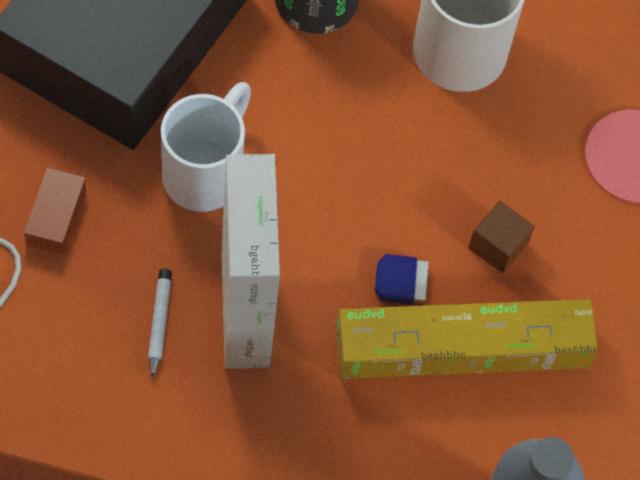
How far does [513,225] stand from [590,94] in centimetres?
16.9

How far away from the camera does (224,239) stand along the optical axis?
156.9cm

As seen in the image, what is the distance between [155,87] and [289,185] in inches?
5.50

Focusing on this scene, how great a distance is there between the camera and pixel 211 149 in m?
1.70

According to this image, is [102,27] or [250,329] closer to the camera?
[250,329]

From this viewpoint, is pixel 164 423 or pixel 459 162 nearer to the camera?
pixel 164 423

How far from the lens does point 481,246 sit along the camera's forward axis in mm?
1659

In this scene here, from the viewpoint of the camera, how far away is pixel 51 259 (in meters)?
1.65

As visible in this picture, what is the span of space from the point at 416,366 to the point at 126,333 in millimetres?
235

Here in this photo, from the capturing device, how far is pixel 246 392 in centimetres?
161.4

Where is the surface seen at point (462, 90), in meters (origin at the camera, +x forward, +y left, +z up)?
(1.740, -0.123, 0.129)

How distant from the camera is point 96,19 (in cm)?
166.0

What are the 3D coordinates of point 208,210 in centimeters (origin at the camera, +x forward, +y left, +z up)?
(167.8, 9.3, 2.4)

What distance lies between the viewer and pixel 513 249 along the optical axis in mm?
1642

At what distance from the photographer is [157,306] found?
64.15 inches

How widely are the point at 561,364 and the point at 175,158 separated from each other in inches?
13.83
